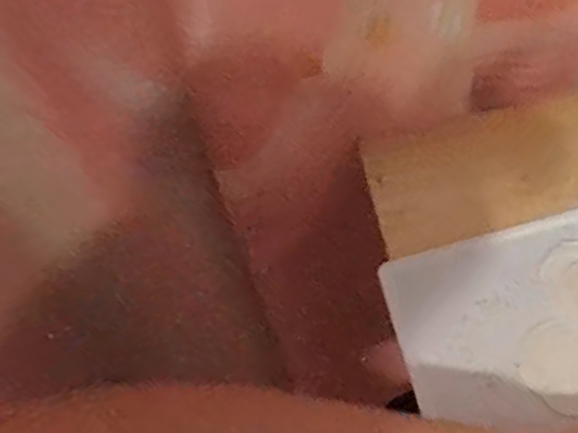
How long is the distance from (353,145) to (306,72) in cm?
8.9

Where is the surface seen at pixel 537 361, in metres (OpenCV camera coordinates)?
(0.157, 0.094, 0.425)

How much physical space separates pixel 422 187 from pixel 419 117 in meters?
0.062

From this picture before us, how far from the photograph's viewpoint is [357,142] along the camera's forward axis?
0.551 meters

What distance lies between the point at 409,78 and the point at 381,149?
64 mm

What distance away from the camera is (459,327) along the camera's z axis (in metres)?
0.443

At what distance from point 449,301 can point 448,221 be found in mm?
86

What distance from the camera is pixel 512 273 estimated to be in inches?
17.84

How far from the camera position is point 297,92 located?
1.632ft

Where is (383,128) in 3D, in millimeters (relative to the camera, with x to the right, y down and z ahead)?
(76, -71, 551)

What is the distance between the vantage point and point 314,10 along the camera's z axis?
0.447m

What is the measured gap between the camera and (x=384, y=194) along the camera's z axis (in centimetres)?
53.6

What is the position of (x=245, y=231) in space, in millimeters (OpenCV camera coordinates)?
(-29, 10, 577)

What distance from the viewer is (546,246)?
461mm

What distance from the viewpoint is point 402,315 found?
17.73 inches

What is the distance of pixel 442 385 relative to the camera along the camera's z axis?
0.414m
